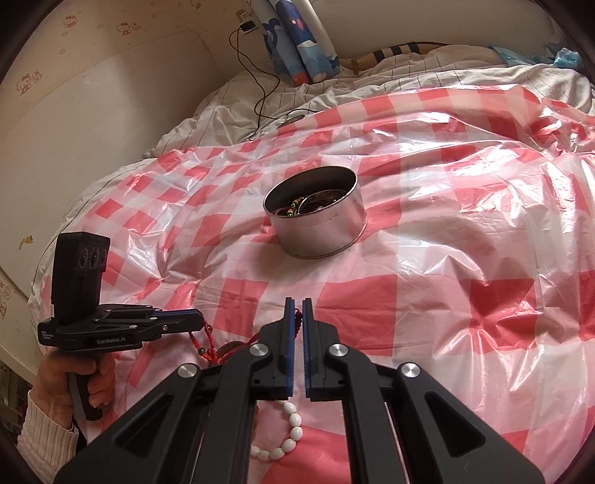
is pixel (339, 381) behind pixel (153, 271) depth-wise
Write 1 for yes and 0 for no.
0

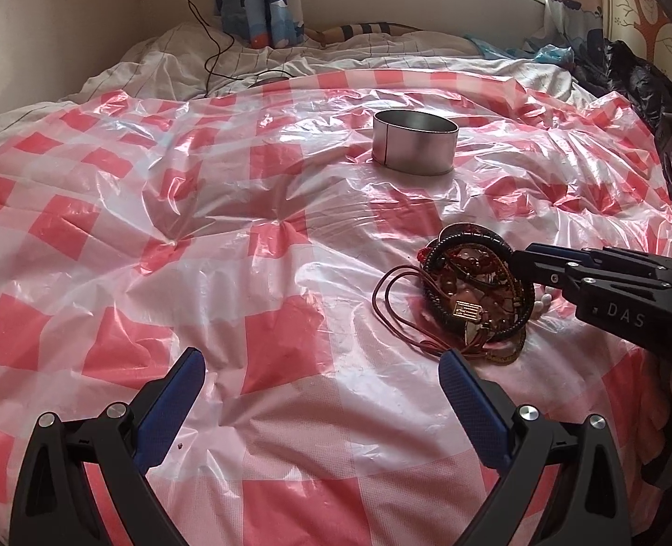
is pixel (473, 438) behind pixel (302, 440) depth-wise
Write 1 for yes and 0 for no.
0

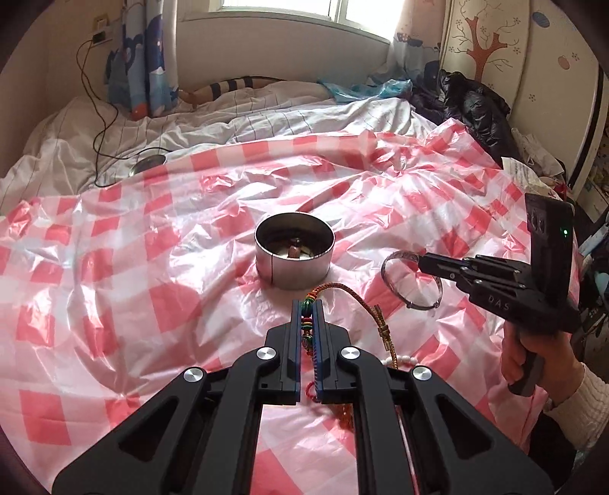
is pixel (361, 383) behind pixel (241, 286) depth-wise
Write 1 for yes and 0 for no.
0

